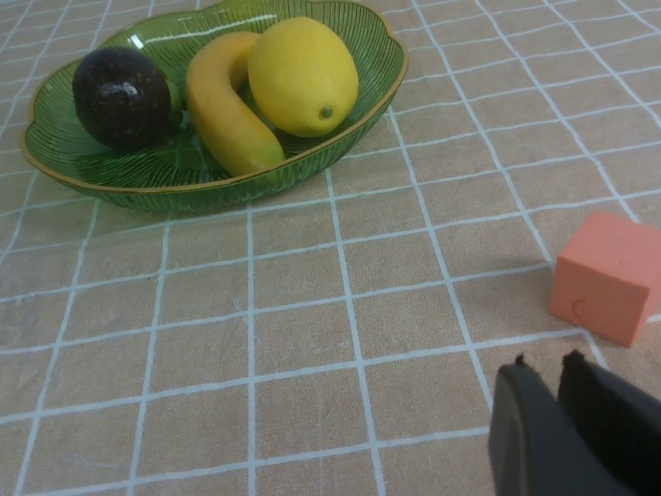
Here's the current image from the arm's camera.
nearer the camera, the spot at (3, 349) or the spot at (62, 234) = the spot at (3, 349)
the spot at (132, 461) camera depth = 25 centimeters
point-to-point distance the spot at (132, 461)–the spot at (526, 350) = 17 centimeters
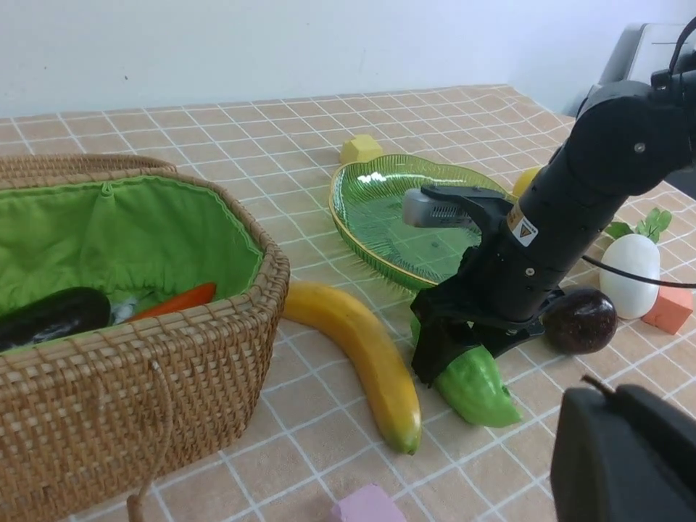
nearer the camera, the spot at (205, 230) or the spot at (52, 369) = the spot at (52, 369)
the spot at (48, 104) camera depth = 75 centimeters
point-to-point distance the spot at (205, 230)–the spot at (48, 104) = 41 centimeters
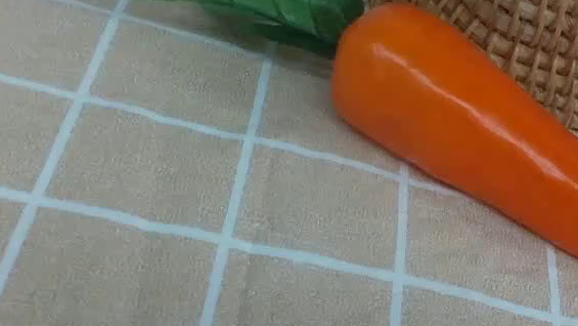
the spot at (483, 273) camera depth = 27 centimeters
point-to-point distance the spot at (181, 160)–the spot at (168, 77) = 4 centimeters
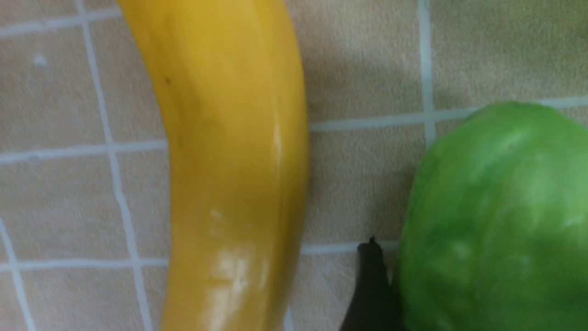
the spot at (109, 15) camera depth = 13 centimeters
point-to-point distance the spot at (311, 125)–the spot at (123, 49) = 6 centimeters
